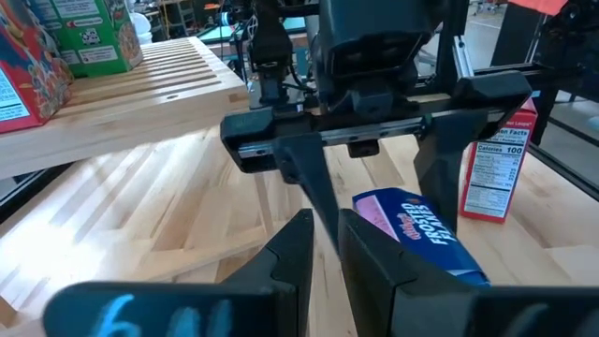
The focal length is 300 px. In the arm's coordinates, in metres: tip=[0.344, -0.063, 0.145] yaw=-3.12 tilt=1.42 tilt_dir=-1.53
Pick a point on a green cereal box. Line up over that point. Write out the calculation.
Green cereal box: pixel (100, 36)
Going straight down, the gripper lands: below the image
Offset right in the image ≈ -0.213 m
Offset up in the image ≈ 0.252 m
Image right, in the arm's axes = (cos(yaw), sin(yaw)) = (cos(-3.12), sin(-3.12)) = (-1.000, -0.022)
Image up, in the arm's axes = (-sin(yaw), cos(yaw)) = (0.022, -1.000)
Move = offset right × image right + offset up × image up = -0.213 × (-1.000, -0.022) + 0.252 × (0.022, -1.000) = (0.219, -0.247) m
Target = tip + move = (0.344, -0.063) + (0.219, -0.247) = (0.563, -0.310) m
Distance to move = √(0.219² + (-0.247)²) = 0.330 m
Lined up before moving (within 0.02 m)? 0.330 ≥ 0.02, so no
